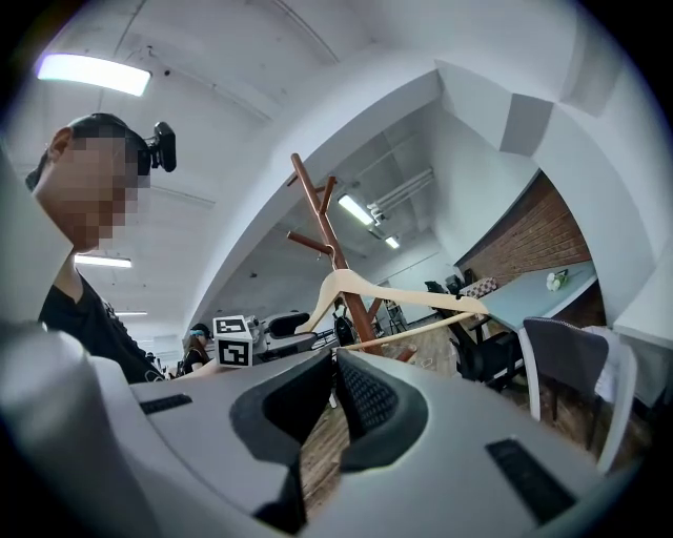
- From this vantage point, how far off is point 375,209?
- 2.70 m
- how far away is the rack at pixel 321,226 from point 452,242
- 4.22 m
- Say whether the rack at pixel 321,226 is located less than 0.17 m from the camera that shot this.
- No
- Which object lies further away from the lens, point 452,242 or point 239,230?
- Point 452,242
- Which of point 359,167 and point 416,241 is at the front, depth-wise?
- Point 359,167
- If I'm looking through this camera, how far away is point 430,349?
- 2.49 m
- Report the depth value at point 306,328.
- 0.33 m
